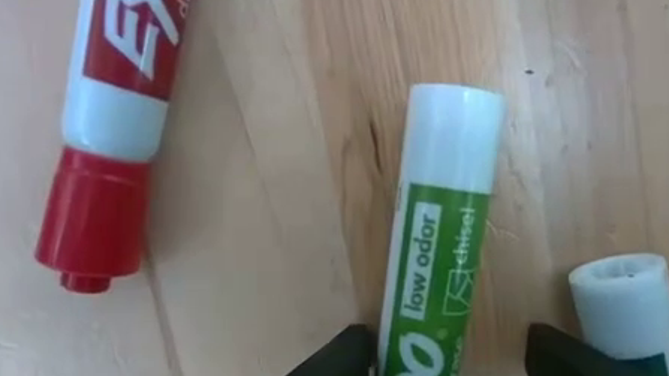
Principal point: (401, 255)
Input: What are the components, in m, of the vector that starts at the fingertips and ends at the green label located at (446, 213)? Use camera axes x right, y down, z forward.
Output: (-0.003, -0.026, -0.027)
